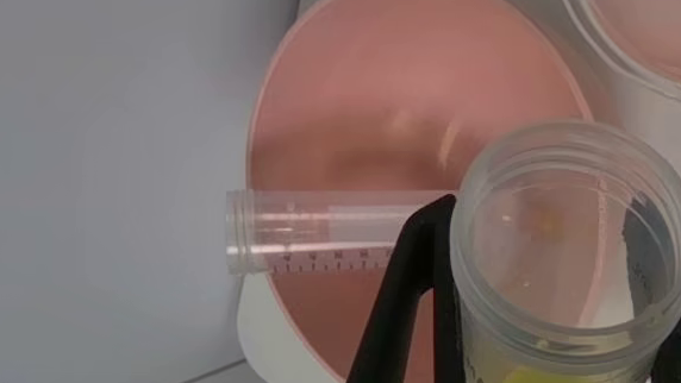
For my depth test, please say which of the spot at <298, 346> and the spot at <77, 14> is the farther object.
the spot at <298, 346>

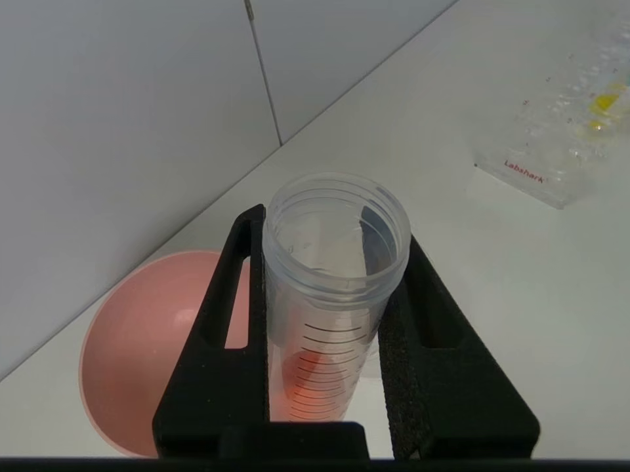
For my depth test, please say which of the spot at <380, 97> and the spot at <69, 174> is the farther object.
the spot at <380, 97>

